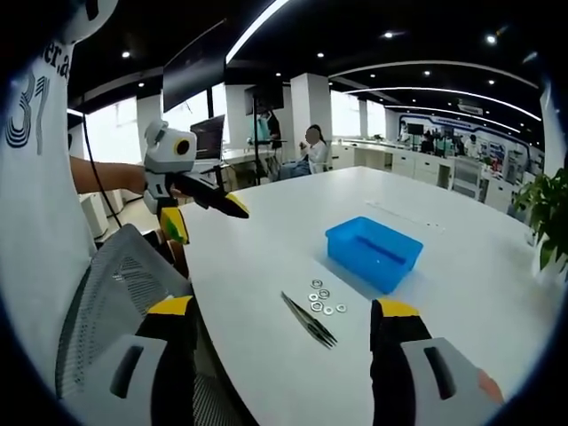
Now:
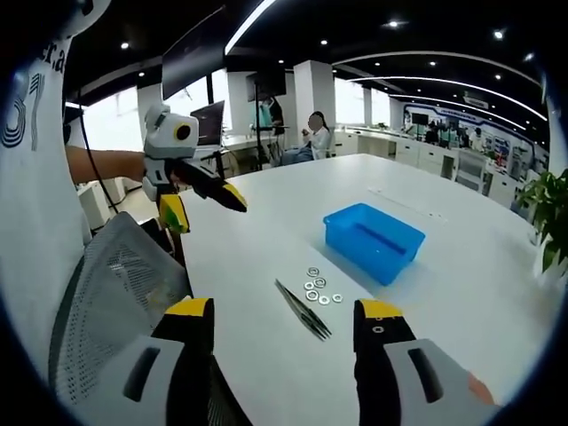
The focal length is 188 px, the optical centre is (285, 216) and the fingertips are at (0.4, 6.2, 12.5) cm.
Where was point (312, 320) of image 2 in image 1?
[318, 329]
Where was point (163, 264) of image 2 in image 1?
[167, 276]
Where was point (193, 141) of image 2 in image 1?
[191, 155]
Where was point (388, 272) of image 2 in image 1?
[388, 282]
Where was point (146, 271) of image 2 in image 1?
[151, 282]
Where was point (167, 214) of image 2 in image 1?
[167, 226]
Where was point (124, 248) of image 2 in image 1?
[130, 261]
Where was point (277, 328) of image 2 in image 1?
[284, 338]
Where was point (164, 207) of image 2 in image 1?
[165, 219]
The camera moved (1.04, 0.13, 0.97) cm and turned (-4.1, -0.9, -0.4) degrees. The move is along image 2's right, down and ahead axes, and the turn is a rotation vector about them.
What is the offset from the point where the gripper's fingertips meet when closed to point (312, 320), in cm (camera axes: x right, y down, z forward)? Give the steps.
In image 1: (318, 329)
Lens distortion: too large to triangulate
Depth ≈ 21.8 cm
Right of the camera ≈ 3.6 cm
Down from the camera ≈ 13.5 cm
From the fingertips = (right, down, depth) − fingertips = (3.6, 13.5, 21.8) − (0.4, 6.2, 12.5) = (3.2, 7.3, 9.3) cm
Between the fingers? no
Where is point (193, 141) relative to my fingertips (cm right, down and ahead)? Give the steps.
In image 1: (191, 155)
Lens distortion: too large to triangulate
Depth ≈ 23.2 cm
Right of the camera ≈ -13.3 cm
Down from the camera ≈ -10.9 cm
From the fingertips = (right, down, depth) − fingertips = (-13.3, -10.9, 23.2) − (0.4, 6.2, 12.5) = (-13.7, -17.1, 10.7) cm
Between the fingers? no
